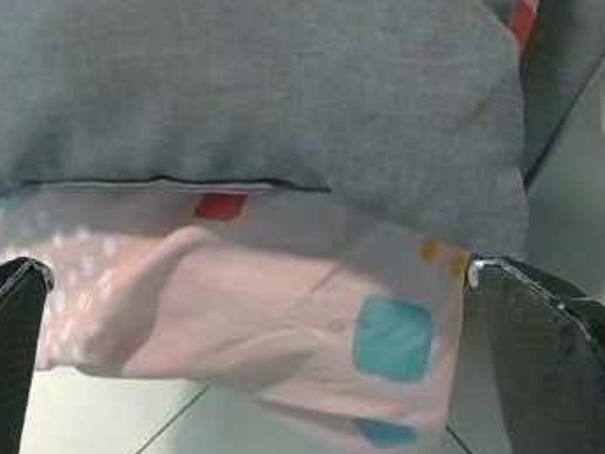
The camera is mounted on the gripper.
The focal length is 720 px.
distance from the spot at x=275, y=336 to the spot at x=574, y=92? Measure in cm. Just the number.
26.2

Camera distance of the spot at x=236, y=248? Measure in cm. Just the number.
42.5

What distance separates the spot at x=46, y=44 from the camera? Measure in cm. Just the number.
36.9

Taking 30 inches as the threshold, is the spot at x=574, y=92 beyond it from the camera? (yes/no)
No

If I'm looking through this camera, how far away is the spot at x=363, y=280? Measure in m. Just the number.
0.420

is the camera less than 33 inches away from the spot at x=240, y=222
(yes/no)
Yes

